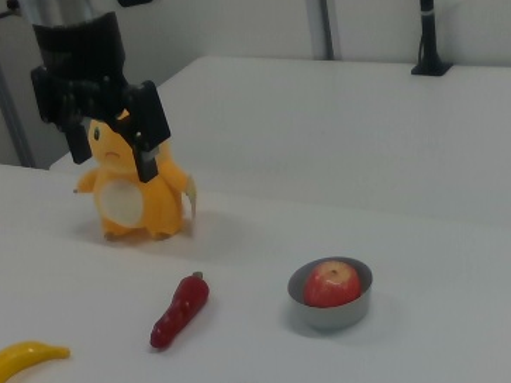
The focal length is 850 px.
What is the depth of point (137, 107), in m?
0.79
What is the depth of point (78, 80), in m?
0.79
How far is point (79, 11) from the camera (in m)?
0.74
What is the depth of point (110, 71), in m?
0.79
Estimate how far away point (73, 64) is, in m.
0.78
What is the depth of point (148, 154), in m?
0.83
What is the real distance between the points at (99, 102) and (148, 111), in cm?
5.2
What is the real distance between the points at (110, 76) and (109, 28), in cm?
4.3
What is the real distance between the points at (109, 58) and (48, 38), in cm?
5.5
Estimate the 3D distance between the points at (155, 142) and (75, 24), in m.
0.13
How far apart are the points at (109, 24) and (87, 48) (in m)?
0.03
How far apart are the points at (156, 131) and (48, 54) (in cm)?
11.9
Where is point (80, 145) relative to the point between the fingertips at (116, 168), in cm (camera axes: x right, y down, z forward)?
-3.9, -2.4, 1.0
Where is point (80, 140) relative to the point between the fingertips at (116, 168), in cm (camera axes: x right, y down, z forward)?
-3.8, -3.0, 0.8
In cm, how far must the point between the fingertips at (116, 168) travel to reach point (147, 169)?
5.5
